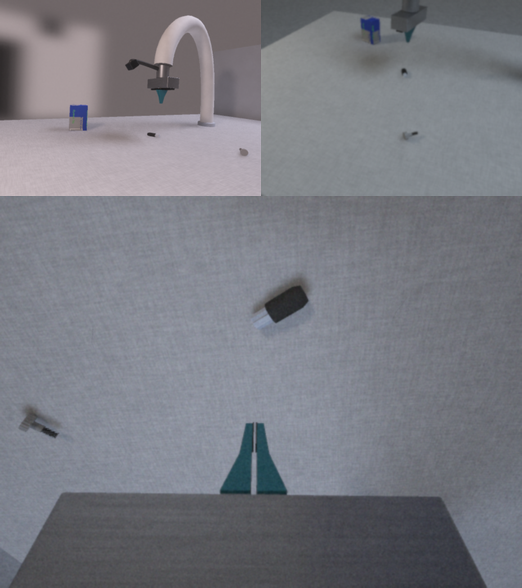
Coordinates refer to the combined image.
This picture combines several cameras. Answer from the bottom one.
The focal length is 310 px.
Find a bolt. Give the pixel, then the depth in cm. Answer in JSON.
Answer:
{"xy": [36, 426], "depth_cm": 32.6}

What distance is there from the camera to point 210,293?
9.66 inches

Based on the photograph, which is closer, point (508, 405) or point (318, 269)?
point (318, 269)

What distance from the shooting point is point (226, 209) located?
20.9cm

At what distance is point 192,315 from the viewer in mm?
257

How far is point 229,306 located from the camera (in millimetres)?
252

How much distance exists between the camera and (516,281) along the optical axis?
234mm

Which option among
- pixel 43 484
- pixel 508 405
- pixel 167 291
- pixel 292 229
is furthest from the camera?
pixel 43 484

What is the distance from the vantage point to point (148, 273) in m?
0.24

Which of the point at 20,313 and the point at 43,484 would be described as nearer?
the point at 20,313

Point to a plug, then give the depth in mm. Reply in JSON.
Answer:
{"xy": [281, 307], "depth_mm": 238}

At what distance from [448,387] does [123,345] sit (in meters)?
0.31

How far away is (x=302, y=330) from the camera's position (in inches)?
10.39

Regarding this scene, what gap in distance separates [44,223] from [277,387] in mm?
220

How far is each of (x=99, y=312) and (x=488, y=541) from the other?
0.61m

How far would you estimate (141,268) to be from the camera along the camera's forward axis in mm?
235

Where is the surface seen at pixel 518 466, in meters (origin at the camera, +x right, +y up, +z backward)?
(0.305, -0.089, -0.367)

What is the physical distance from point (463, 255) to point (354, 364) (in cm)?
11.3

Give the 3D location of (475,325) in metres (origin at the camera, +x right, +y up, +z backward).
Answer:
(0.178, 0.055, -0.257)
